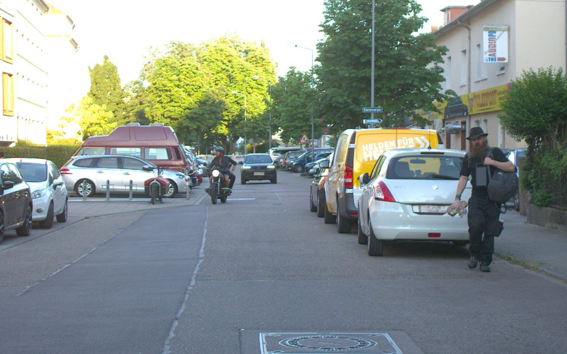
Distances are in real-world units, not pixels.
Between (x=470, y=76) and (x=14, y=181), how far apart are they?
43.3m

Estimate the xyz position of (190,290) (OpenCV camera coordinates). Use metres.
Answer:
(-0.95, 1.15, 12.56)

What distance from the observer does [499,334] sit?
9.66 metres

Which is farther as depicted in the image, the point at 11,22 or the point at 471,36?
the point at 11,22

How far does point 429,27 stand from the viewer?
5356cm

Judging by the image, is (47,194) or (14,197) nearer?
(14,197)

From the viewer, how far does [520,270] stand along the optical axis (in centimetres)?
1511

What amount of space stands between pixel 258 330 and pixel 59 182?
17212mm

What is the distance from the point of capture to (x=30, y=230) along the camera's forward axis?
76.8 ft

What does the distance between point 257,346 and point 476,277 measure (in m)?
5.58

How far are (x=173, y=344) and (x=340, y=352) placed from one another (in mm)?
1207

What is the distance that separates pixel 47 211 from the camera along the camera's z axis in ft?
83.4

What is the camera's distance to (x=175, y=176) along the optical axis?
36944mm

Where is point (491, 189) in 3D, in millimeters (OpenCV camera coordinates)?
(2462, 147, 14653)

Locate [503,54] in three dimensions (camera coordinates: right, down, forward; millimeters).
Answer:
(8914, -4923, 50087)

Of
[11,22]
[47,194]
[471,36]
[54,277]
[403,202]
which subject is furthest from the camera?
[11,22]

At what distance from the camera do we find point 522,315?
10869 mm

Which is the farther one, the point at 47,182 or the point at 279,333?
the point at 47,182

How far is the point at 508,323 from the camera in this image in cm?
1026

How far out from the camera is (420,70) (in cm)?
5096

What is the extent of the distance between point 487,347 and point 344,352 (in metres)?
1.12

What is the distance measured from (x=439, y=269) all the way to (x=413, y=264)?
0.62 m

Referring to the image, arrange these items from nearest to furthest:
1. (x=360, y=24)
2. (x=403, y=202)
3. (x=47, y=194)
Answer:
(x=403, y=202)
(x=47, y=194)
(x=360, y=24)
